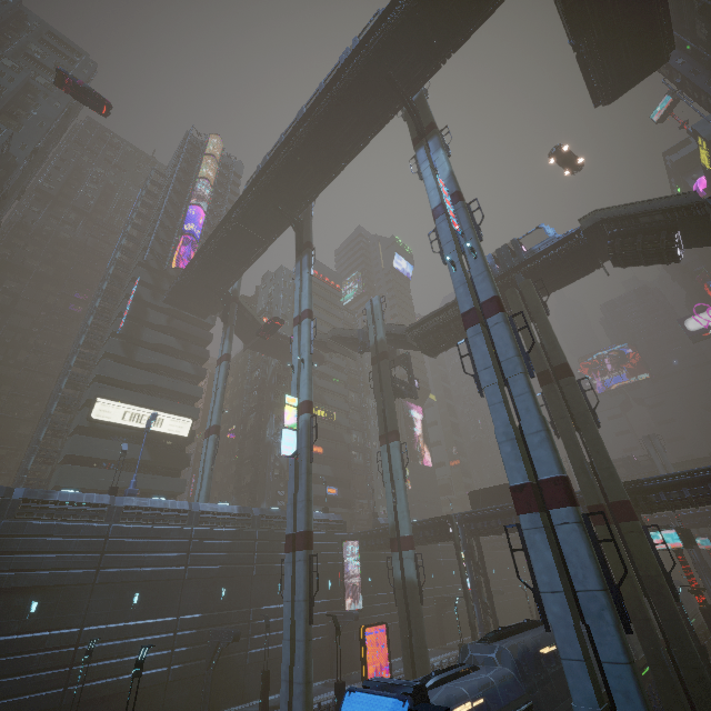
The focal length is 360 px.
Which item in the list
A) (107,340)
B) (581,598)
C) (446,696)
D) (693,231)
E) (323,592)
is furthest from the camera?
(107,340)

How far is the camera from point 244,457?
55.0 meters

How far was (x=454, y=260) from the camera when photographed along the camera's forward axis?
2106 cm

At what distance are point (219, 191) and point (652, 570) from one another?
72.6m

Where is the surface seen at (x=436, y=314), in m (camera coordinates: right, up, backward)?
(8.32, 4.19, -36.72)

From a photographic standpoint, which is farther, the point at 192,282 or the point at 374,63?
the point at 192,282

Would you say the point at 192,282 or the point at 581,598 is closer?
the point at 581,598

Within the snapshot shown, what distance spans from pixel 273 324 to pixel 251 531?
75.7ft

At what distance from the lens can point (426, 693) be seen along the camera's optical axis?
10.2 metres

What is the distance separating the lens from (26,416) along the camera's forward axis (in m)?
55.1

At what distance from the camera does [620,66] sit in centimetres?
2880

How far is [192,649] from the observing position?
26.0 m

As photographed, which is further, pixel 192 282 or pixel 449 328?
pixel 192 282

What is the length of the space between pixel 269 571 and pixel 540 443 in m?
28.7

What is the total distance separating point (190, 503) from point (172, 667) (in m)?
10.9

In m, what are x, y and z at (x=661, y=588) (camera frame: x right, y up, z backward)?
(15.32, -11.65, -17.80)

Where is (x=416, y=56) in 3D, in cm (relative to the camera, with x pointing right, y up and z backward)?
(467, 2311, -2744)

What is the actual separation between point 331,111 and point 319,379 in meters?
40.7

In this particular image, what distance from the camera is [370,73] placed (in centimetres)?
2822

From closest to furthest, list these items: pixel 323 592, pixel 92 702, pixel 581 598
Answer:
pixel 581 598 → pixel 92 702 → pixel 323 592

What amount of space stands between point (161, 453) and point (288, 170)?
33856mm

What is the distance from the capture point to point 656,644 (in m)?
17.3

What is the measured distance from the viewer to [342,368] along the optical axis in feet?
225
